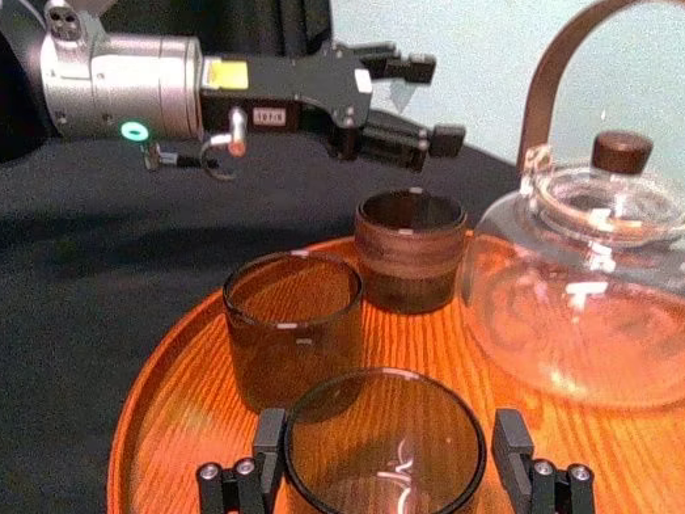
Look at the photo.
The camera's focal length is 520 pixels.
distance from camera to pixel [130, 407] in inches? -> 9.7
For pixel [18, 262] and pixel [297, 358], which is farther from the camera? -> pixel [18, 262]
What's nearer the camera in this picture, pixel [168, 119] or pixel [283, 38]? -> pixel [168, 119]
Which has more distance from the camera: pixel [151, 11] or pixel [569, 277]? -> pixel [151, 11]
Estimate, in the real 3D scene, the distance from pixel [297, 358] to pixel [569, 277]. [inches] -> 5.2
